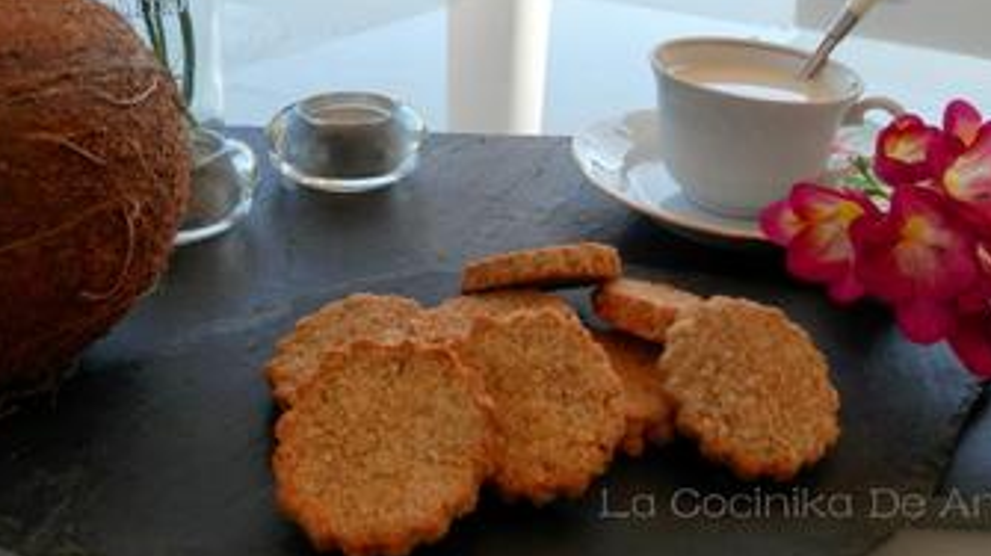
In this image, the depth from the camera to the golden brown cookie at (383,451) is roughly 44cm.
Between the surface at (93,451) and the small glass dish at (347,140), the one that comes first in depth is the surface at (93,451).
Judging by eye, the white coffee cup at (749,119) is 57cm from the camera.
